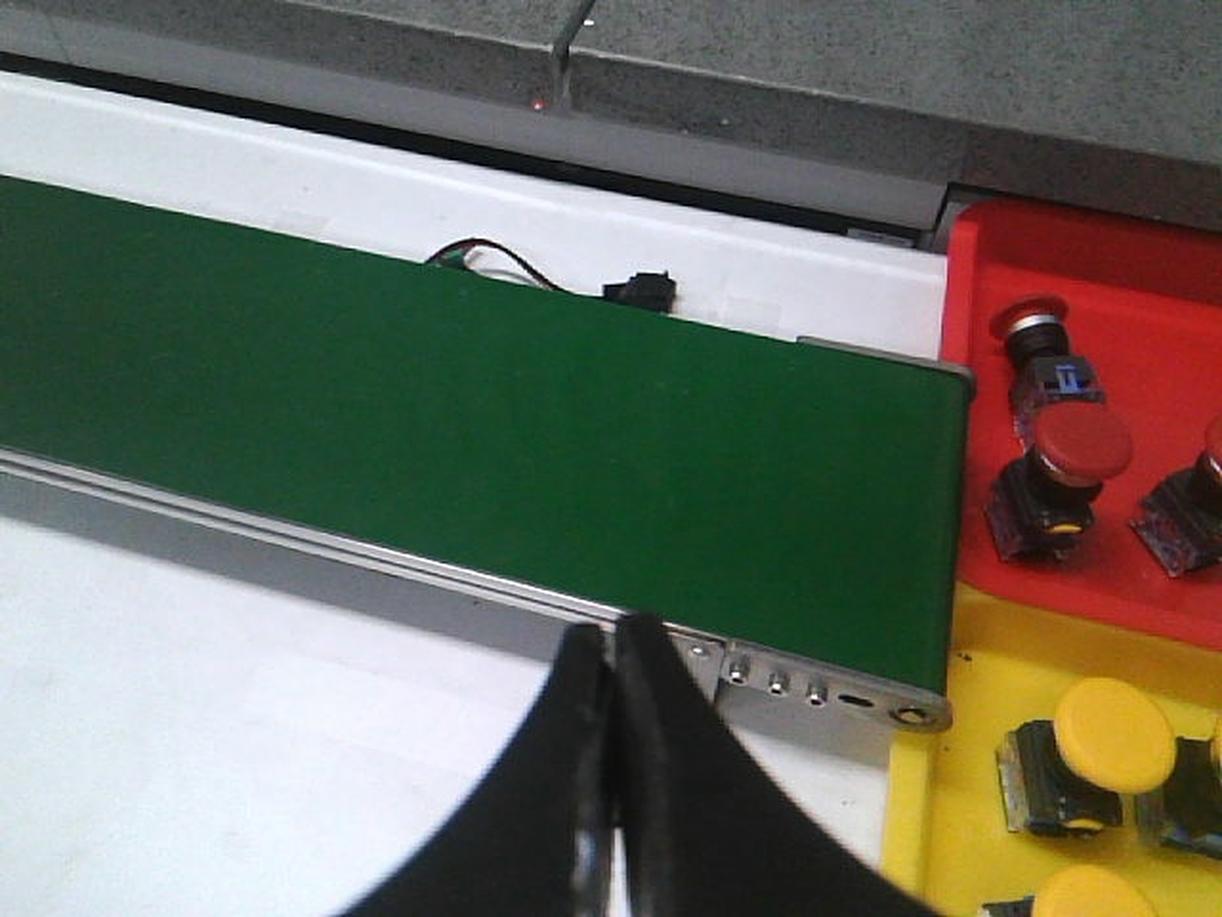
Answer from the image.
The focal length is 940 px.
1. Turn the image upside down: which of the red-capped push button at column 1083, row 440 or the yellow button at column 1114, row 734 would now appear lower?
the red-capped push button
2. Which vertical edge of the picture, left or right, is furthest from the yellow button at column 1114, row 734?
left
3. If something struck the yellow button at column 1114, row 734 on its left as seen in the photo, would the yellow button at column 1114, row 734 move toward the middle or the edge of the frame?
the edge
